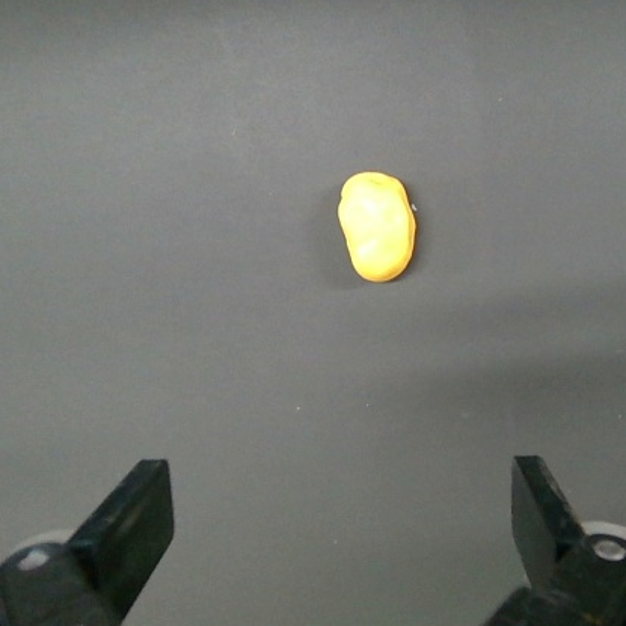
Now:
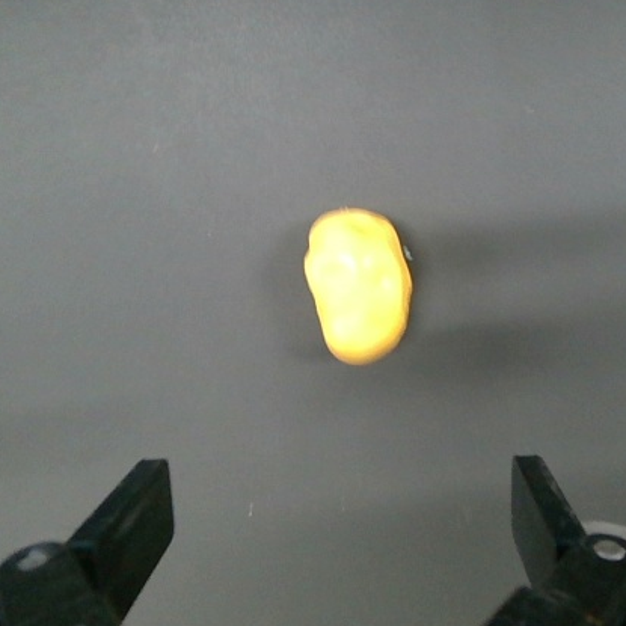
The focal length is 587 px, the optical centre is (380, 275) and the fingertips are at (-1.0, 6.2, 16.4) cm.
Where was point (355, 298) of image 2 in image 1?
[374, 231]
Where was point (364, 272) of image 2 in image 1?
[380, 212]
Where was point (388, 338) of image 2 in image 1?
[399, 262]
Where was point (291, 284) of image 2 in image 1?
[329, 228]
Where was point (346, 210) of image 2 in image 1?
[368, 172]
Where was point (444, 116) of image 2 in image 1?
[438, 106]
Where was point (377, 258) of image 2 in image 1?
[390, 203]
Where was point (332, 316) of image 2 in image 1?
[357, 244]
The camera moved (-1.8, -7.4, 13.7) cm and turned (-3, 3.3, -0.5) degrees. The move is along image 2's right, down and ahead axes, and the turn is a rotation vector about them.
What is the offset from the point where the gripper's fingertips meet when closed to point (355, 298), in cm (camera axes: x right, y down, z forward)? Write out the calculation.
In image 1: (374, 231)
Lens distortion: small
Without the rotation = (374, 231) rotated by (3, -3.3, 0.5) degrees = (341, 200)
Shift in y = 200 - 298 = -98 px
Pixels from centre = 200 - 275 = -75 px
Depth = (focal length * move down - pixels from centre * move ahead) / shift = (587 * (-7.4) - (-75) * 13.7) / (-98) = (-4343.8 - (-1027.5)) / (-98) = -3316.3 / (-98) = 33.8 cm
Right of the camera = (x - centre x) * depth / focal length = (355 - 380) * 33.8 / 587 = -1.4 cm
Down from the camera = (y - centre y) * depth / focal length = (298 - 275) * 33.8 / 587 = 1.3 cm
Offset = (right, down, depth) - fingertips = (-1.4, 1.3, 33.8) - (-1.0, 6.2, 16.4) = (-0.4, -4.9, 17.4) cm
Would the fingertips close on that exact spot? no
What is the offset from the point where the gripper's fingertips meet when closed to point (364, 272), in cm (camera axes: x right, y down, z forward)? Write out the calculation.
In image 1: (380, 212)
Lens distortion: small
Without the rotation = (380, 212) rotated by (3, -3.3, 0.5) degrees = (347, 180)
Shift in y = 180 - 272 = -92 px
Pixels from centre = 180 - 275 = -95 px
Depth = (focal length * move down - pixels from centre * move ahead) / shift = (587 * (-7.4) - (-95) * 13.7) / (-92) = (-4343.8 - (-1301.5)) / (-92) = -3042.3 / (-92) = 33.1 cm
Right of the camera = (x - centre x) * depth / focal length = (364 - 380) * 33.1 / 587 = -0.9 cm
Down from the camera = (y - centre y) * depth / focal length = (272 - 275) * 33.1 / 587 = -0.2 cm
Offset = (right, down, depth) - fingertips = (-0.9, -0.2, 33.1) - (-1.0, 6.2, 16.4) = (0.1, -6.4, 16.7) cm
Would the fingertips close on that exact spot? no
